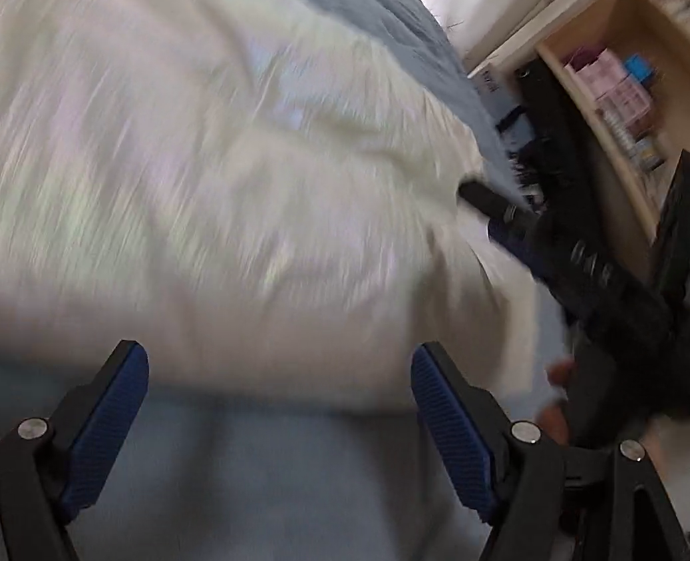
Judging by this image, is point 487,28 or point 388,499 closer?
point 388,499

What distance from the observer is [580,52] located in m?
1.128

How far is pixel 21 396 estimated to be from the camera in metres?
0.130

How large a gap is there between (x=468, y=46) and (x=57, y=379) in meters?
1.479

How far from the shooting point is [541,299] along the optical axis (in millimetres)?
648

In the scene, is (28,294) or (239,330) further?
(239,330)

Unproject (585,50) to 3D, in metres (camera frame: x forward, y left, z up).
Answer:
(1.118, -0.902, 0.770)

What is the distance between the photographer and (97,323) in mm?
133

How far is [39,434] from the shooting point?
0.201 ft

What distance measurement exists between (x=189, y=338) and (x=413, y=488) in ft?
0.701

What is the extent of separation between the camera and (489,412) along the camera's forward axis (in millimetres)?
89

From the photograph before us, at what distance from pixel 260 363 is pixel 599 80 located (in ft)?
4.820

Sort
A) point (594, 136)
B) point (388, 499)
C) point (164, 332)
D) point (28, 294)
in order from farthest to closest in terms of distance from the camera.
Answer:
point (594, 136)
point (388, 499)
point (164, 332)
point (28, 294)

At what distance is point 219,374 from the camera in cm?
17.4

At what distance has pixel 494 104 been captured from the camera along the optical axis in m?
1.324

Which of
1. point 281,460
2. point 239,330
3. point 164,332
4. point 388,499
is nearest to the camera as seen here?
point 164,332

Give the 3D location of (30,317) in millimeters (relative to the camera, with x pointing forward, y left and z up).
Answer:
(116, 111, -16)

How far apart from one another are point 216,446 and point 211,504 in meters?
0.031

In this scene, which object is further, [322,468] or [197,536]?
[322,468]

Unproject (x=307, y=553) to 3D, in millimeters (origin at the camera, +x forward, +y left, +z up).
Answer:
(197, 14, -156)

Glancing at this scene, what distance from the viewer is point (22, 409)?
5.03 inches

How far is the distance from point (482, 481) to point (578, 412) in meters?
0.147

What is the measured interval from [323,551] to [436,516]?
11.9 centimetres
